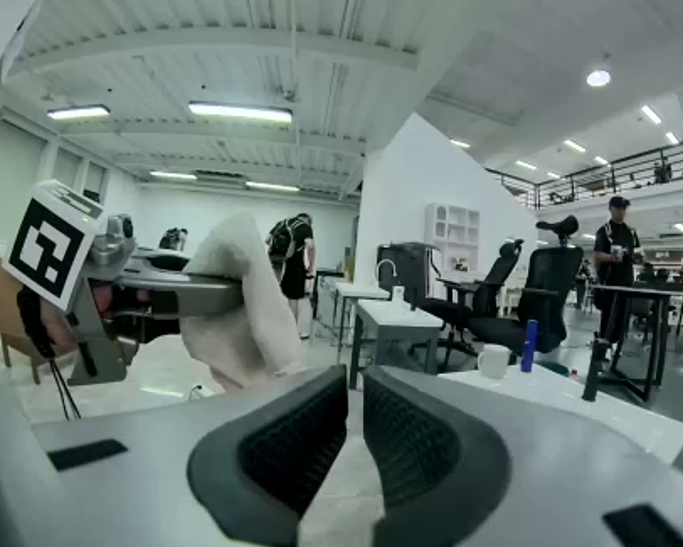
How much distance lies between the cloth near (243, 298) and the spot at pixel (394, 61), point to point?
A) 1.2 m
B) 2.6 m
B
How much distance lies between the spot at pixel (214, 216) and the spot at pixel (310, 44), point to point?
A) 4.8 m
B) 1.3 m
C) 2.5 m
A
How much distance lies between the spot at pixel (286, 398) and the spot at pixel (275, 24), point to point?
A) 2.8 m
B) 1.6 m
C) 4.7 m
A
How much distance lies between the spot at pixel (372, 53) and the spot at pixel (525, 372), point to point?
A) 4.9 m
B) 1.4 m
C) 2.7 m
C
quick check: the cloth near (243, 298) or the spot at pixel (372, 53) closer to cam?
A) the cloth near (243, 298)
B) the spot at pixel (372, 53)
A
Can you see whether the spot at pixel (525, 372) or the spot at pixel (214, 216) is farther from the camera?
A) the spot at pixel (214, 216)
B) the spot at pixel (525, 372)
A
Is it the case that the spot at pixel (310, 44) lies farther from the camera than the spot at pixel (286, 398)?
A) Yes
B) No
A
